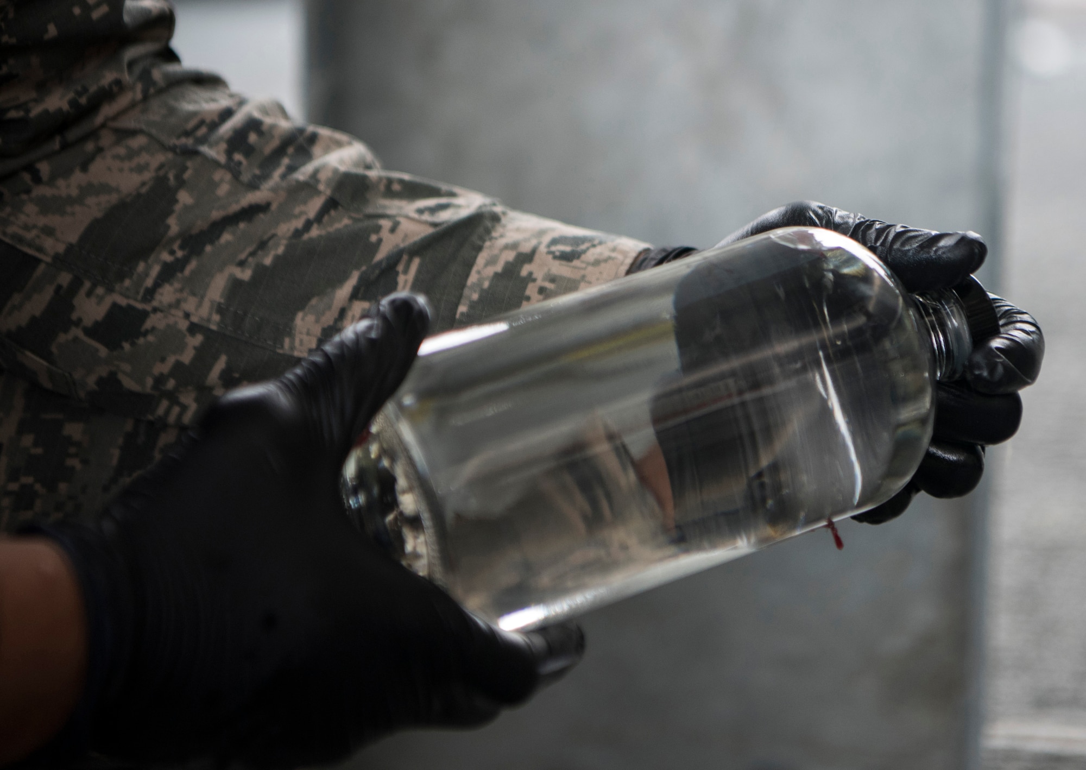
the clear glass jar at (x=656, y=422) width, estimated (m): 0.105
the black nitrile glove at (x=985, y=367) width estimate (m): 0.096
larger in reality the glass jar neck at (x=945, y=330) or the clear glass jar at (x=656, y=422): clear glass jar
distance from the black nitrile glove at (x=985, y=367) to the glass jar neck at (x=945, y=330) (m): 0.019
